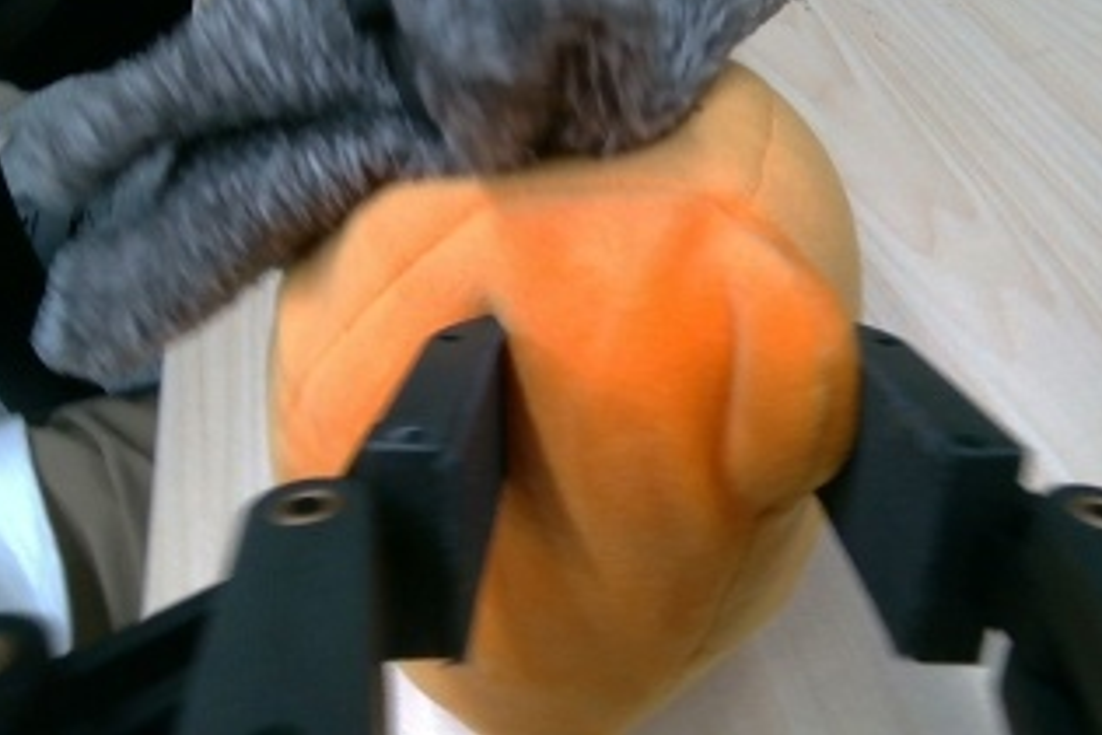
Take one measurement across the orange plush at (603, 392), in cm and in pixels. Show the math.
Real span ≈ 8.7 cm
Edges: (465, 181), (756, 626)
Span in pixels = √((756 - 465)² + (626 - 181)²) = 532 px
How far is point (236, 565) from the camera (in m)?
0.058
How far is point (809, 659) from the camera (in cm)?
16.9
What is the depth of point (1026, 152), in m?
0.261
